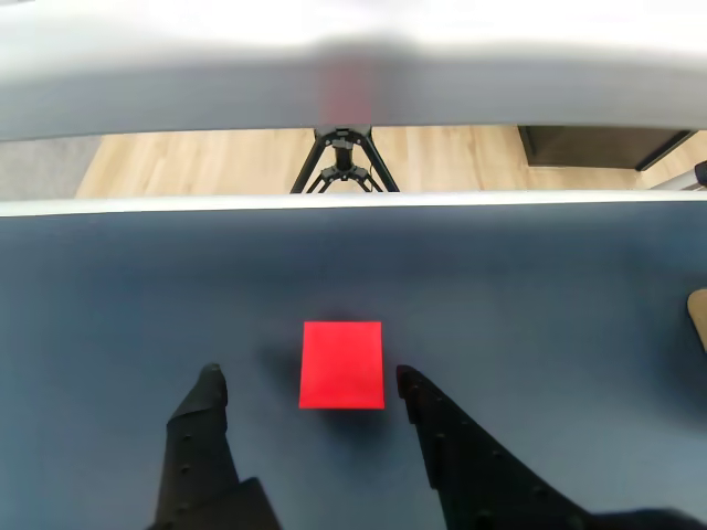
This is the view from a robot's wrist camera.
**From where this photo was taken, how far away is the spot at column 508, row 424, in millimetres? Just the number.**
128

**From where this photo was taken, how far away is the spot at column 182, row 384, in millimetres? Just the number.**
133

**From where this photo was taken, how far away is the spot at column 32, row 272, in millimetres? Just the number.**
146

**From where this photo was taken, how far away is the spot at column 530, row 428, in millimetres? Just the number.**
128

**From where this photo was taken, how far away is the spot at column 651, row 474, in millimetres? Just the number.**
123

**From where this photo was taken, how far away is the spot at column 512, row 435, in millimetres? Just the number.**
127

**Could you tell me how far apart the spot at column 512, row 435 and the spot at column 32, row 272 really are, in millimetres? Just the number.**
262

